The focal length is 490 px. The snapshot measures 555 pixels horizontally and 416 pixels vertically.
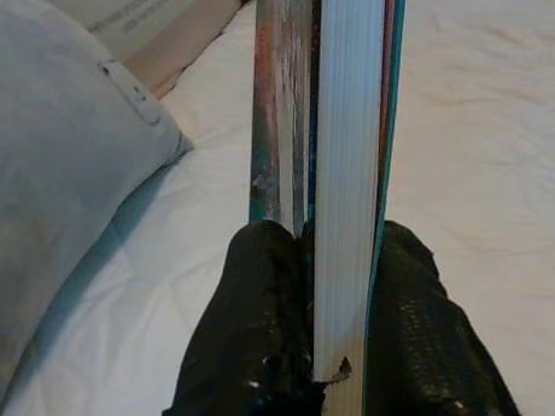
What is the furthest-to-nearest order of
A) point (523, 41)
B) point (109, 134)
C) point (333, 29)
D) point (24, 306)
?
point (523, 41) → point (109, 134) → point (24, 306) → point (333, 29)

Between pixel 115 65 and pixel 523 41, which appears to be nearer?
pixel 115 65

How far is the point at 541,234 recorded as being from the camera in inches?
15.37

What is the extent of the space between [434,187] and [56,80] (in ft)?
1.13

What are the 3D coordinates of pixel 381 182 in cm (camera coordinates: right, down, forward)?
(1.4, -0.3, 6.7)

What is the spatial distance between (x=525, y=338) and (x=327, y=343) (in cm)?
30.1

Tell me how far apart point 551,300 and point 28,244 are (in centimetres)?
36.1

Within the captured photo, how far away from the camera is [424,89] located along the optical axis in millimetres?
637

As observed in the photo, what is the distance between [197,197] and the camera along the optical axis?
496mm

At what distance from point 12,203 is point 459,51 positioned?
0.64 metres

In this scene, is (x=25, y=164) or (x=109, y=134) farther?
(x=109, y=134)

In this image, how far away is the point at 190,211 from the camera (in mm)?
478

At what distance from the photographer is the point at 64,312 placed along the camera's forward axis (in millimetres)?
388

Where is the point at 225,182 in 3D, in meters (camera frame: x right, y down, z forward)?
(-0.054, -0.027, 0.511)

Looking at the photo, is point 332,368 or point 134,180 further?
point 134,180

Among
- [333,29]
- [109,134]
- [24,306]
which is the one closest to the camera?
[333,29]

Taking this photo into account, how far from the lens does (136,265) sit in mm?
422

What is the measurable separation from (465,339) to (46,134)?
0.37 metres

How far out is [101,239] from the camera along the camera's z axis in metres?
0.46

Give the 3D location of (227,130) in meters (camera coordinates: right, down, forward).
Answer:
(-0.062, -0.097, 0.612)

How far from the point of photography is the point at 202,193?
50.2 centimetres

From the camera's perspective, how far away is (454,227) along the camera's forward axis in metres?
0.41

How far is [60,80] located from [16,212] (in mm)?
132
